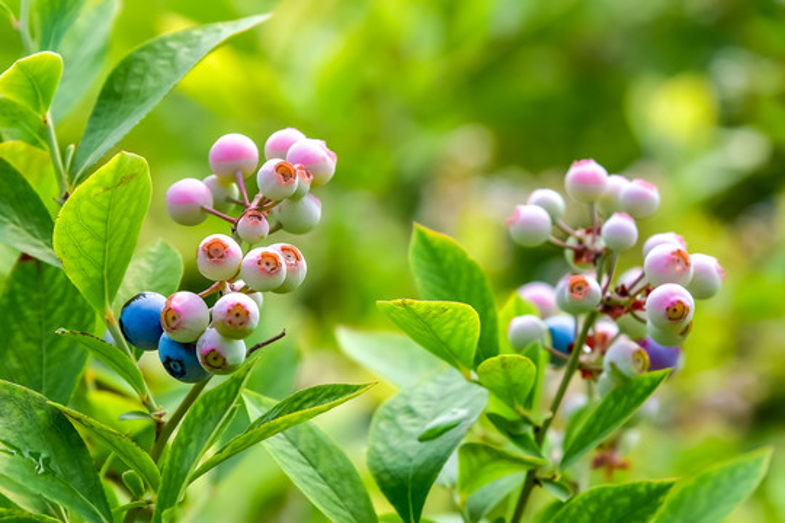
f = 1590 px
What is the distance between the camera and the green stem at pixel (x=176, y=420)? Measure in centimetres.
40.7
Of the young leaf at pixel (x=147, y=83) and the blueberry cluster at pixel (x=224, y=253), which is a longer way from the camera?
young leaf
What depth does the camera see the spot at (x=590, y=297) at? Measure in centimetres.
43.8
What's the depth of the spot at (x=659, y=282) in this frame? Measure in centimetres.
43.6
